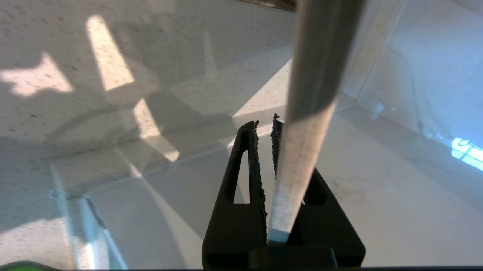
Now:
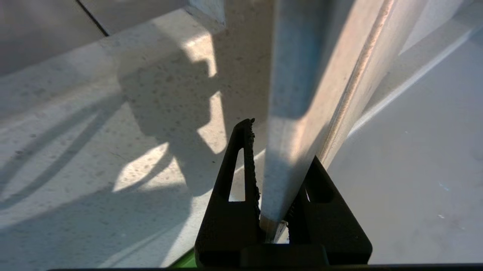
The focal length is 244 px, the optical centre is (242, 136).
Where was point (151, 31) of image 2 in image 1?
out of view
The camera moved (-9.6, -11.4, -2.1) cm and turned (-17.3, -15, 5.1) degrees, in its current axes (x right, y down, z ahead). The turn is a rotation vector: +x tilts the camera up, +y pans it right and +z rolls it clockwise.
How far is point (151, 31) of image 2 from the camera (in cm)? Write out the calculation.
Match in image 1: out of view, so can't triangulate
Estimated depth ≈ 13.9 cm
